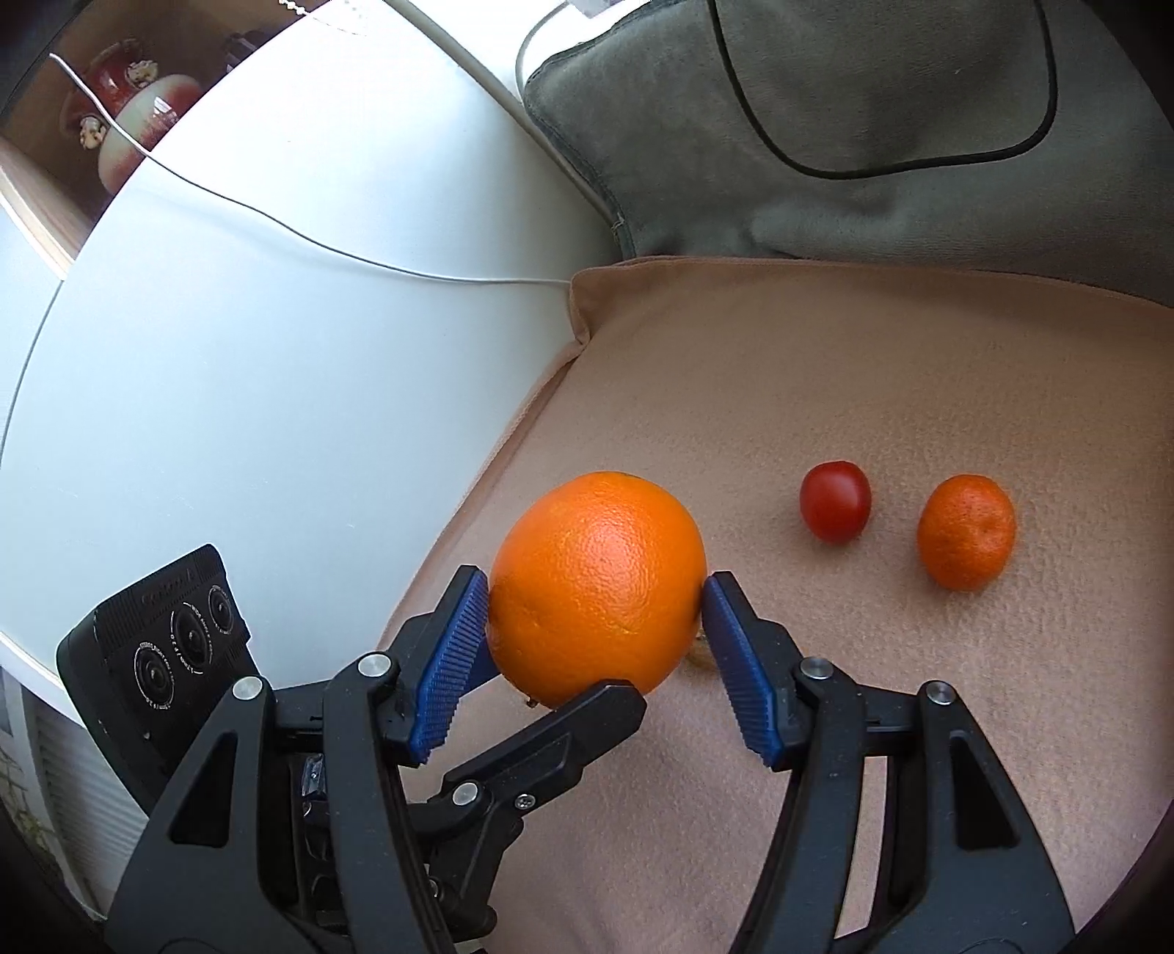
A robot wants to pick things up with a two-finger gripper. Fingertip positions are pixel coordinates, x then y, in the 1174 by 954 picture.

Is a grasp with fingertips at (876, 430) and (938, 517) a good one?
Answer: No

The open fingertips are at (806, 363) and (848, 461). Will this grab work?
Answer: No

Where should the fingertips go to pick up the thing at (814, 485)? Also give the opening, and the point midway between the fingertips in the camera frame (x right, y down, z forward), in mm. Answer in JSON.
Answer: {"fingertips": [[784, 531], [894, 484]], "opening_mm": 53, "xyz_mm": [105, 19, 168]}

